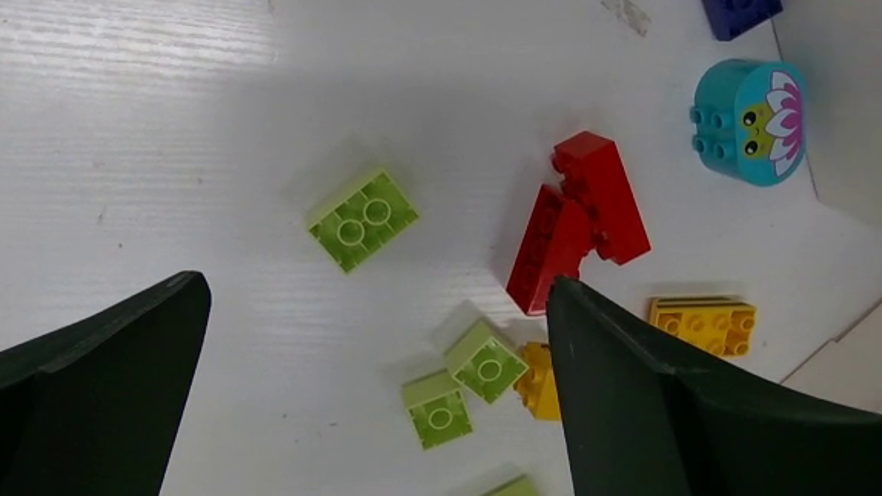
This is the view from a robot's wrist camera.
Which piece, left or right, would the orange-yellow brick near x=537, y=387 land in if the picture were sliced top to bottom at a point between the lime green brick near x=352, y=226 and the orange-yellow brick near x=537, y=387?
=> right
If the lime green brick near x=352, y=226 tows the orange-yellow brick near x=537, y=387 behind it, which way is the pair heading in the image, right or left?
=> left
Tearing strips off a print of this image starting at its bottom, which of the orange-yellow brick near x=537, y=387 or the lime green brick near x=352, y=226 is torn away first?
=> the orange-yellow brick
